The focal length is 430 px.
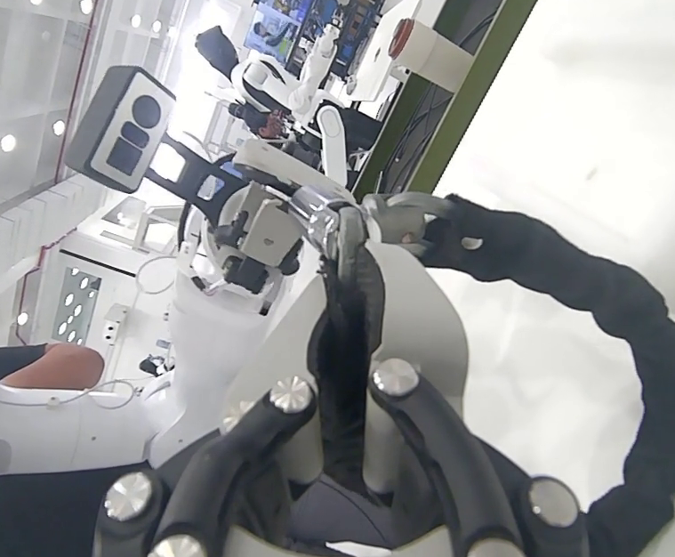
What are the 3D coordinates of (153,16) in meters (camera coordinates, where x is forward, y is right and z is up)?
(6.411, -2.783, 3.973)

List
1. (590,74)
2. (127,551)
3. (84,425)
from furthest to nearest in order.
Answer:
(84,425) > (590,74) > (127,551)

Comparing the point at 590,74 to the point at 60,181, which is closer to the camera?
the point at 590,74

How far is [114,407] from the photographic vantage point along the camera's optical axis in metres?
0.483

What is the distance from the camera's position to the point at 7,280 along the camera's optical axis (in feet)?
19.066

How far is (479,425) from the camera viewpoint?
14.57 inches

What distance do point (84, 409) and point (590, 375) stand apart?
1.619 feet

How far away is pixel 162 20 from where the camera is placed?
21.285 ft

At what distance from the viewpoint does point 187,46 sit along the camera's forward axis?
666.8 centimetres

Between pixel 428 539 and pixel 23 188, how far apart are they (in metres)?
7.662

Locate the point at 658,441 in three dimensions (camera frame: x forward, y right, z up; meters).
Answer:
(0.207, 0.164, -0.083)

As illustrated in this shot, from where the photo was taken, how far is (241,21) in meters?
6.152

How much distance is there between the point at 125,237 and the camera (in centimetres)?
679.0

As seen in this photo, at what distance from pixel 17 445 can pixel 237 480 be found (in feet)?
1.564

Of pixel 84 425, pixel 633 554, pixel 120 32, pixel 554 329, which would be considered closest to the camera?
pixel 633 554

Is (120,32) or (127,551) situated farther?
(120,32)

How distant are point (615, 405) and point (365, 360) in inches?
9.26

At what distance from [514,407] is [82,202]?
25.397 ft

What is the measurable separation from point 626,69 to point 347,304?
35.4 cm

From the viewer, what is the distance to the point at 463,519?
6.2 centimetres

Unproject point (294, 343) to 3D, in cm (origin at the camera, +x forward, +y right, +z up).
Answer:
(10.3, -1.0, -1.6)

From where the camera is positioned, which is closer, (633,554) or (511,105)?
(633,554)

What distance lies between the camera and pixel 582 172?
0.335 m
